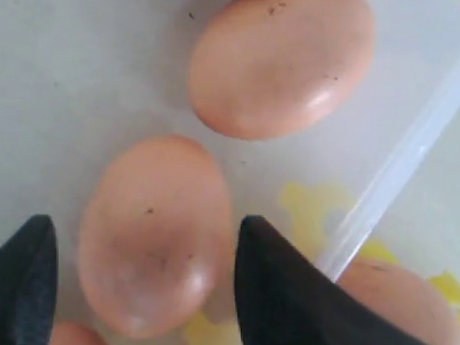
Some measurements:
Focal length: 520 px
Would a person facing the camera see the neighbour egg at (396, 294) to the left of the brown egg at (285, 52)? Yes
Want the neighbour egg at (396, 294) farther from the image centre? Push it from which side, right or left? Left
